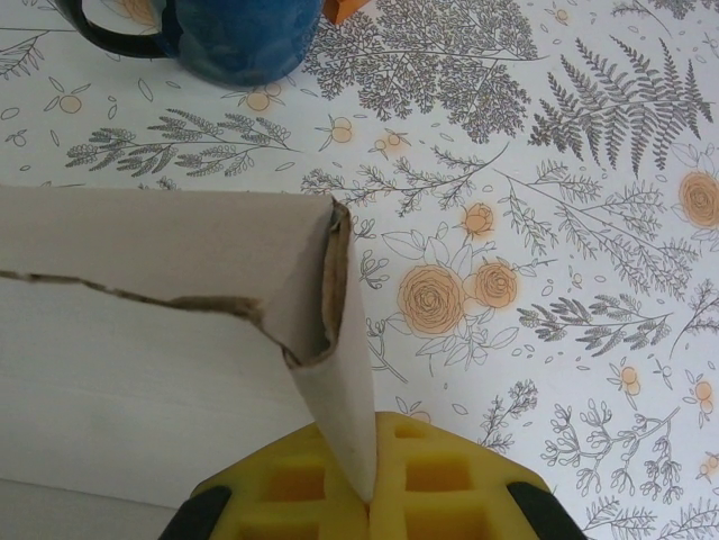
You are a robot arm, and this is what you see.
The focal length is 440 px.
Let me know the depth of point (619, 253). About 27.8 centimeters
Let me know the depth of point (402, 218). About 24.5 centimeters
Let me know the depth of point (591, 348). About 26.3 centimeters
